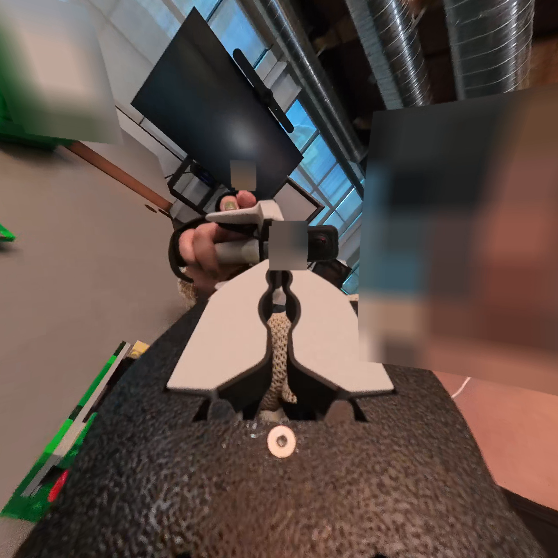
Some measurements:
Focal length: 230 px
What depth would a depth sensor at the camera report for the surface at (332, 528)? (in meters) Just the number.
0.04
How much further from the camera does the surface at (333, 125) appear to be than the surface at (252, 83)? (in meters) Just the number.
1.37
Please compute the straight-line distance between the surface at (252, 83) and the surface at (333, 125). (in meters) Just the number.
1.83
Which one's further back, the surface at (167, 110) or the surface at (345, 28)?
surface at (345, 28)
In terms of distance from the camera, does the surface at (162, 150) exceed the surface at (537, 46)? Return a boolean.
true
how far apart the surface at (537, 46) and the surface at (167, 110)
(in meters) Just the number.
3.24
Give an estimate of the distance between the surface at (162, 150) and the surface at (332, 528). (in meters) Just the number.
4.29
